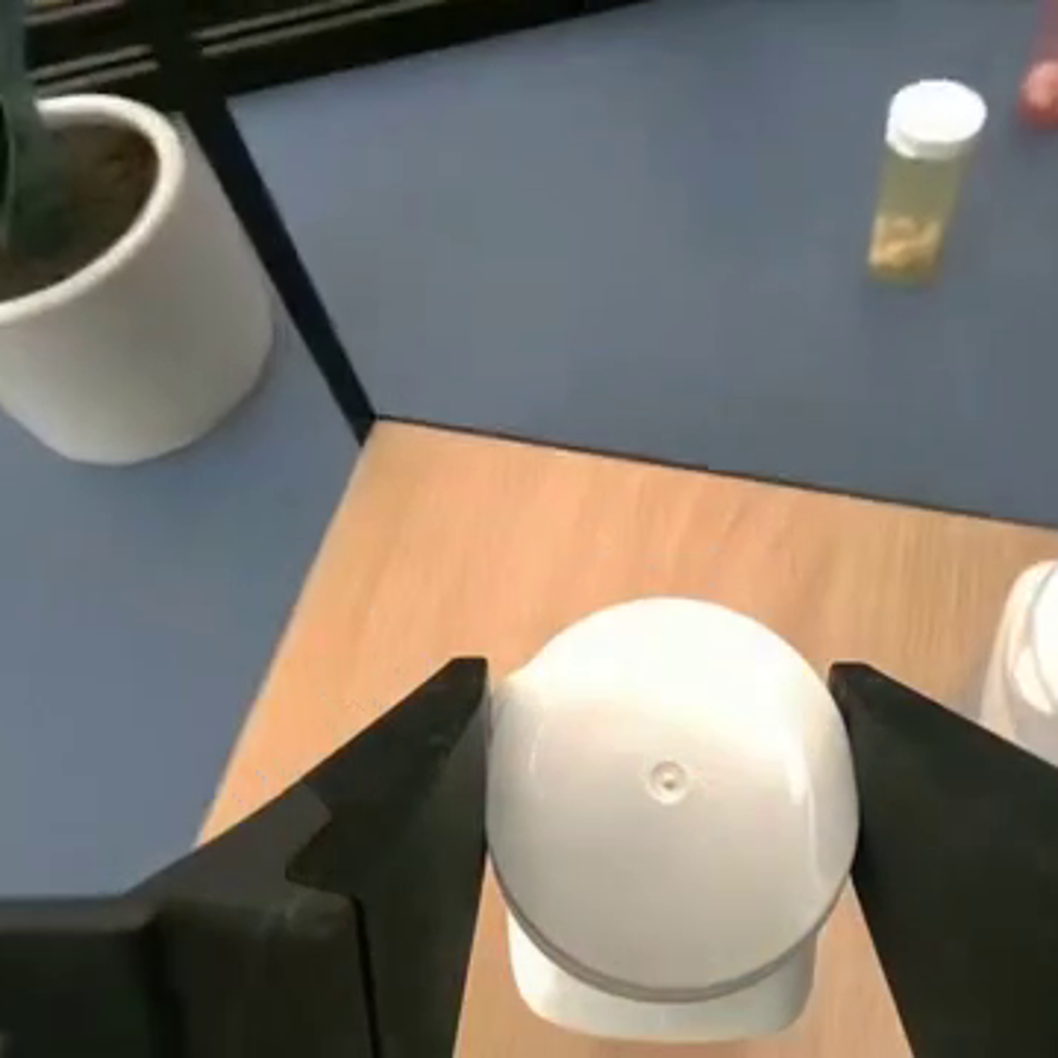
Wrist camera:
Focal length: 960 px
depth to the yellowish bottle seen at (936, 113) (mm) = 273
